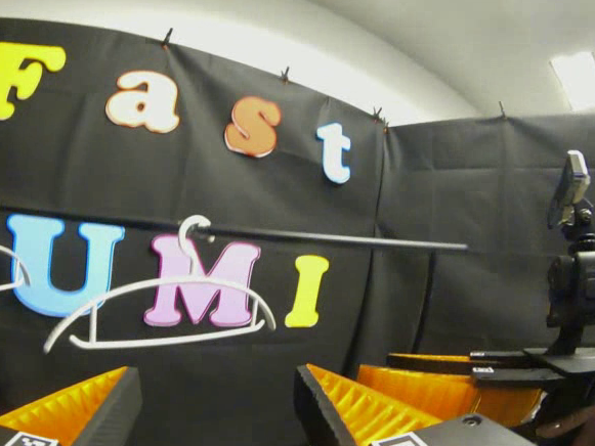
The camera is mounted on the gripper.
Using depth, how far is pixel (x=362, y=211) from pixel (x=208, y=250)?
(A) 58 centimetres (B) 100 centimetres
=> (A)
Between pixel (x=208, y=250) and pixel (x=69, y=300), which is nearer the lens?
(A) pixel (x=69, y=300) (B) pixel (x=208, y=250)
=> (A)
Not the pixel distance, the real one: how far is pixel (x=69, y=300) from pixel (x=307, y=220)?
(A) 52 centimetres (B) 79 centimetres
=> (B)
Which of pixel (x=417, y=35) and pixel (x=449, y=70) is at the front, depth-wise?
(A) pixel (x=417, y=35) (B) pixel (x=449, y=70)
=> (A)
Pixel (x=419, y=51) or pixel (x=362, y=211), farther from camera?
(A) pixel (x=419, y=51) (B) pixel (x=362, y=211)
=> (A)
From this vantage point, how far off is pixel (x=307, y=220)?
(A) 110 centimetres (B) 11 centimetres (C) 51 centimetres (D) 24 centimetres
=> (A)
